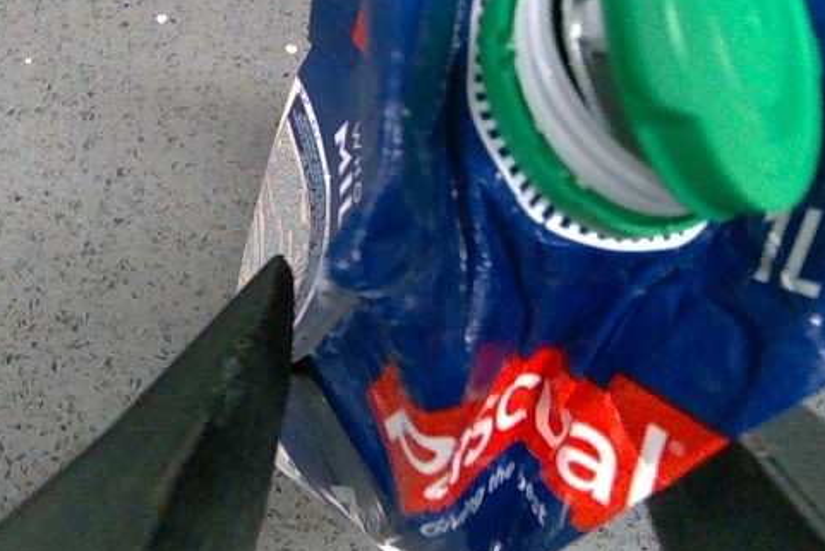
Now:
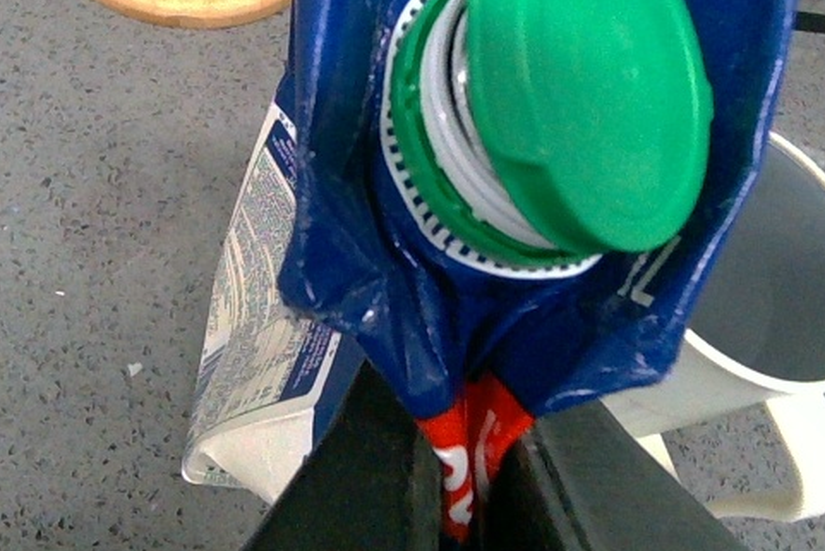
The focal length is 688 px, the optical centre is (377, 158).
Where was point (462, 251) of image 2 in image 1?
moved
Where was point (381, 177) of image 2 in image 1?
moved
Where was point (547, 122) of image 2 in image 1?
moved
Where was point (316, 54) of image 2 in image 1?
moved
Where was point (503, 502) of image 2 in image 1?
on the gripper
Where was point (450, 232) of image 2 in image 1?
moved
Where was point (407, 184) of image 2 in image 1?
moved
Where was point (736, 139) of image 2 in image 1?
on the gripper
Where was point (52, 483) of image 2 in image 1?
hidden
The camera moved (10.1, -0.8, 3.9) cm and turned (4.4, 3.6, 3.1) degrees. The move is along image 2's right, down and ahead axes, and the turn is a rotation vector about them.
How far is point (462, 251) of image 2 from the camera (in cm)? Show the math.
In image 1: it moved, so can't triangulate
Depth by eye: about 6.6 cm
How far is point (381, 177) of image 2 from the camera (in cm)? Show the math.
In image 1: it moved, so can't triangulate
Depth by eye: about 6.6 cm
